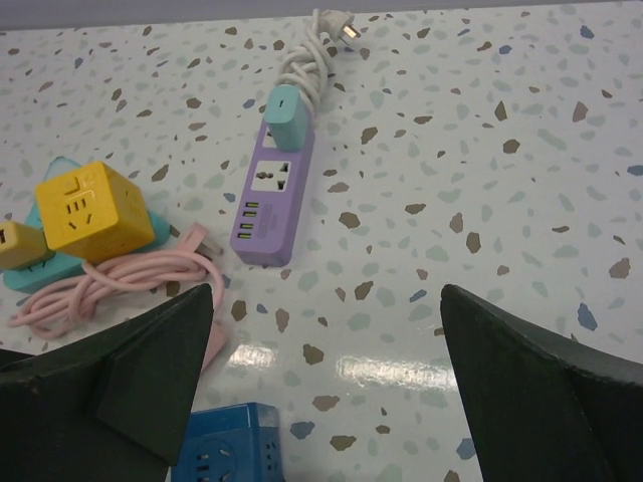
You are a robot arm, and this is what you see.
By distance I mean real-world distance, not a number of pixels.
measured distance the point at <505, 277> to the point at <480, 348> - 24.3cm
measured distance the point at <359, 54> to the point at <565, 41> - 22.7cm
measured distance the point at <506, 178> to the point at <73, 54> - 58.9cm
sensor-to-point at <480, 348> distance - 11.0cm
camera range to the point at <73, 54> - 54.5cm
